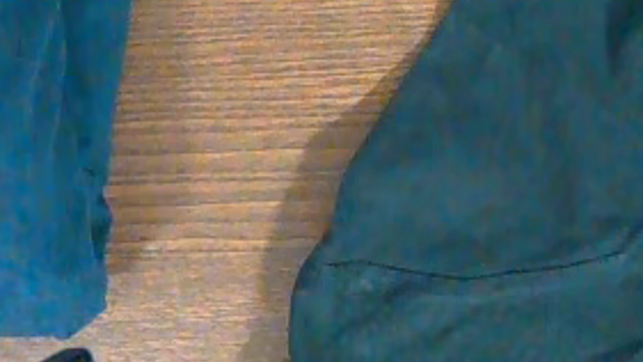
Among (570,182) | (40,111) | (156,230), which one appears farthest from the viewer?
(156,230)

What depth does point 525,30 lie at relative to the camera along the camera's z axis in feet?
0.834

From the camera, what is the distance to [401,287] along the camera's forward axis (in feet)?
0.872

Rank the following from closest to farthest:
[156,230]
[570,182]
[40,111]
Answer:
1. [40,111]
2. [570,182]
3. [156,230]

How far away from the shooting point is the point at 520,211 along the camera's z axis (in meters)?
0.259

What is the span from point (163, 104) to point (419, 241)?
0.101 metres

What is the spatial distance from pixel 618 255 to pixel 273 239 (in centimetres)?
12.3

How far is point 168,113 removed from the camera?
272 mm

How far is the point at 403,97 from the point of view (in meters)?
0.261

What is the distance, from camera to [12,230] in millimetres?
227

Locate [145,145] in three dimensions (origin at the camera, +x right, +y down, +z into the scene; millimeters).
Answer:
(-59, -13, 274)

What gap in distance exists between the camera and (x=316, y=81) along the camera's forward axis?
26.6cm

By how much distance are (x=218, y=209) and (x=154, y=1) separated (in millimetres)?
76

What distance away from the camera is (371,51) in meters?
0.263

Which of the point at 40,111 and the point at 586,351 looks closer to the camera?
the point at 40,111

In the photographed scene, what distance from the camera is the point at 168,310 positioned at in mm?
279

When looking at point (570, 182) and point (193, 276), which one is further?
point (193, 276)

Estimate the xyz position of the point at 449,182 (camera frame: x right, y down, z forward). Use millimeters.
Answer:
(46, 0, 261)

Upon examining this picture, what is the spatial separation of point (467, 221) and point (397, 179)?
0.095 ft

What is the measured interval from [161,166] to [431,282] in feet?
0.336

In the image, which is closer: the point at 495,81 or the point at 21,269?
the point at 21,269

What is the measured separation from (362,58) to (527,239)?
3.42 inches

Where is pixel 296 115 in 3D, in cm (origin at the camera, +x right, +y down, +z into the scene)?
(-0.8, -2.3, 26.8)
